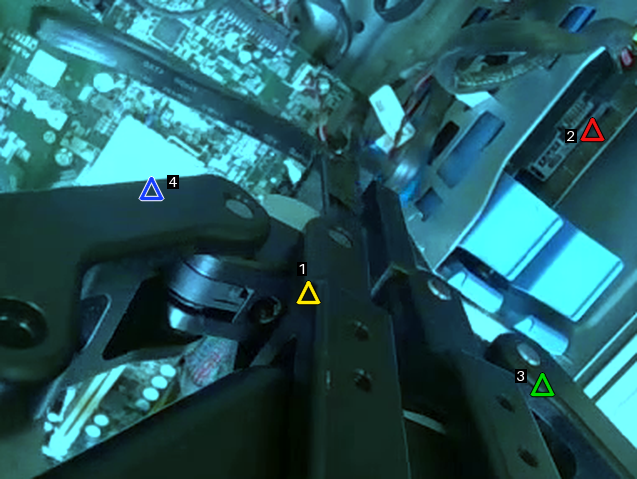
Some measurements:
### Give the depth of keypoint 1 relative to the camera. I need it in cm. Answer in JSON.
{"value_cm": 9.9}

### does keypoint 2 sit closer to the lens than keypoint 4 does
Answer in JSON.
{"value": false}

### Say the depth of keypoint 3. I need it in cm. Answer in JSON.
{"value_cm": 10.8}

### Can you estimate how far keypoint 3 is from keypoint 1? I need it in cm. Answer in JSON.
{"value_cm": 4.2}

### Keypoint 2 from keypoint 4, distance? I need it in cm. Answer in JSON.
{"value_cm": 15.1}

